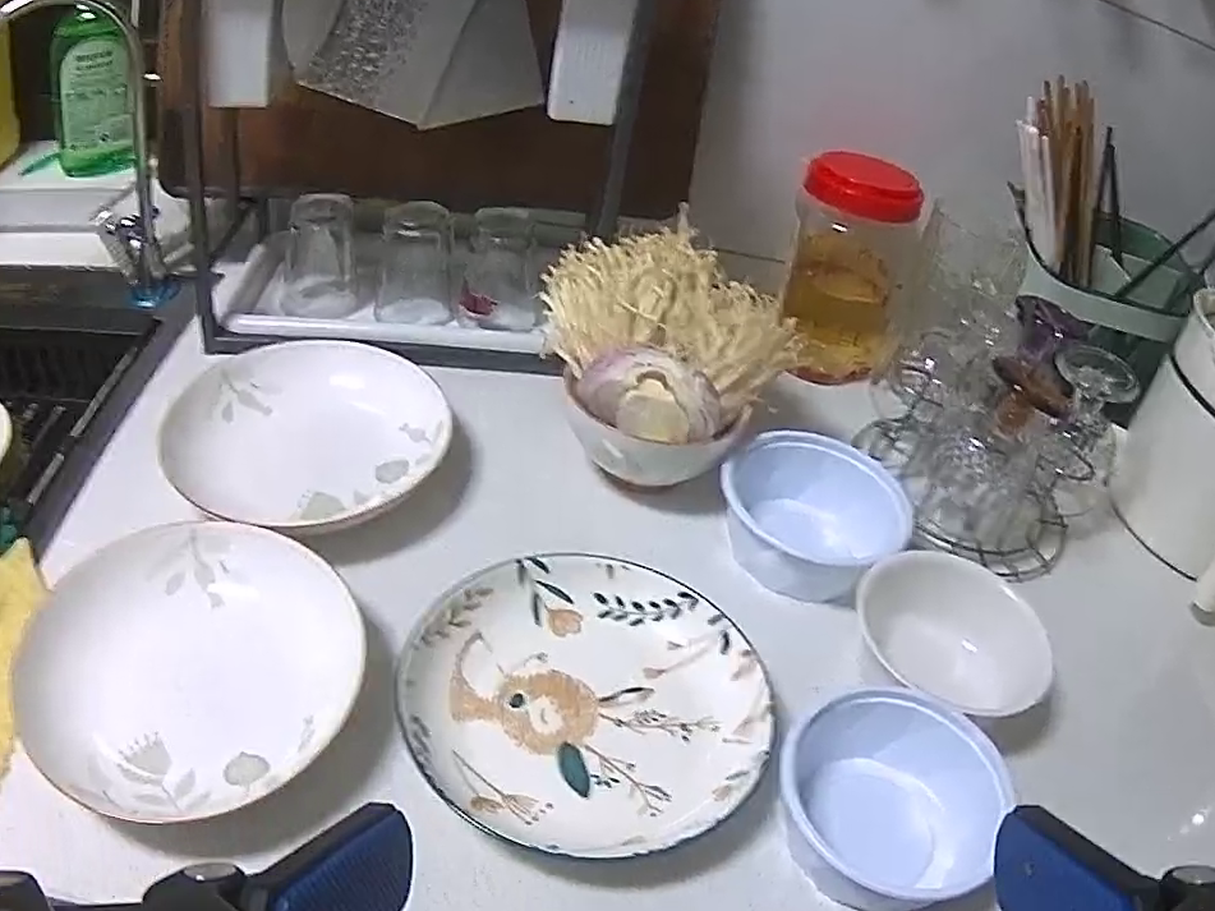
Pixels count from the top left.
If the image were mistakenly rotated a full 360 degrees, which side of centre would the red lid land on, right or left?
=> right
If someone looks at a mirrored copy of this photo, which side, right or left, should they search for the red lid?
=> left
